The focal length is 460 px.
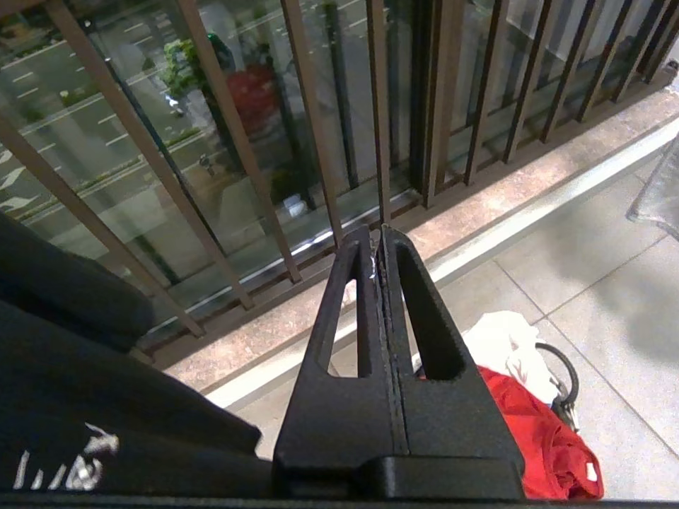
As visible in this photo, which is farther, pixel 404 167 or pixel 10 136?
pixel 404 167

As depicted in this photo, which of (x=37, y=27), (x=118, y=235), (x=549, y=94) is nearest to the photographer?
(x=37, y=27)

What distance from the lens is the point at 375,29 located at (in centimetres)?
70.5

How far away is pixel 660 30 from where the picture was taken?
115.1cm

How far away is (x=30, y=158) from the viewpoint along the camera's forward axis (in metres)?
0.617

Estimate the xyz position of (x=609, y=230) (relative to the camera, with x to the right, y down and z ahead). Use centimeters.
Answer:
(83.4, -7.3, 142.1)

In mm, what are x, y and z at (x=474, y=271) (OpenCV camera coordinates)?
(408, 49, 1388)

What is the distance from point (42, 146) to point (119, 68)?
0.155 meters

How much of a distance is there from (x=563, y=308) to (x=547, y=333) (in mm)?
95

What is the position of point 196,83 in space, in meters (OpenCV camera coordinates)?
(-0.209, -0.252, 0.672)

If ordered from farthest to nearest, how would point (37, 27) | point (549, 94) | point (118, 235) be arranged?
1. point (549, 94)
2. point (118, 235)
3. point (37, 27)

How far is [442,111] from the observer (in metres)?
0.903

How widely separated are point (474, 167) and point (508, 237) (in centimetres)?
32.8

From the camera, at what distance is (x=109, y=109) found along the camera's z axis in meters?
0.633

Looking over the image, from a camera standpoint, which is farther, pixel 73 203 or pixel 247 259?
pixel 247 259

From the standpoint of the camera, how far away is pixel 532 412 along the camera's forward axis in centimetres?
86.6

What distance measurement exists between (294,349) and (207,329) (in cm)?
24.7

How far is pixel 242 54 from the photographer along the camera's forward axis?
0.671m

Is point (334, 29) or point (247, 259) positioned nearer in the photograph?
point (334, 29)

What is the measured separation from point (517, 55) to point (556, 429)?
0.731 m

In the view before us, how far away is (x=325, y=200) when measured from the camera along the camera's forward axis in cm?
96.1

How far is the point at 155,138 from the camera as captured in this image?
0.706 metres

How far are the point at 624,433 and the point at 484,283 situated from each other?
20.09 inches
